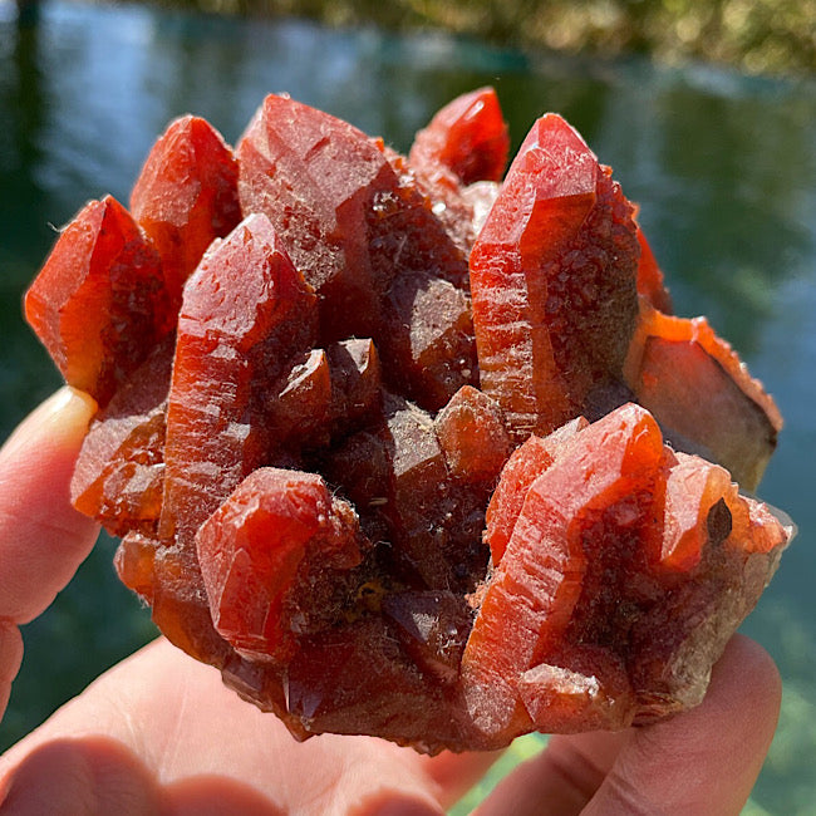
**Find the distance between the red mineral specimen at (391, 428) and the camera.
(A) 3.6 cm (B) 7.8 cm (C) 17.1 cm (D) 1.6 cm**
(C) 17.1 cm

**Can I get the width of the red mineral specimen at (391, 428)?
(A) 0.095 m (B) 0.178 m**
(A) 0.095 m

